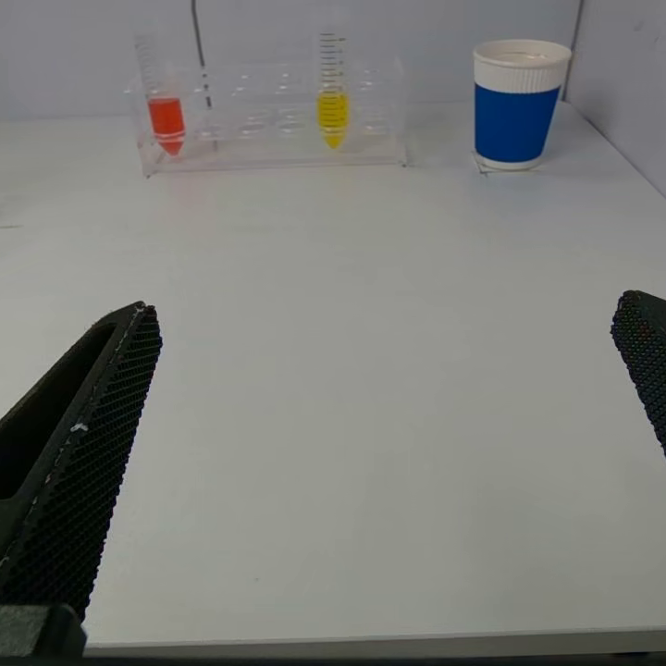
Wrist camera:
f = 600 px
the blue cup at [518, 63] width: 63 millimetres.
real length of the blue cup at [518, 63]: 107 millimetres.
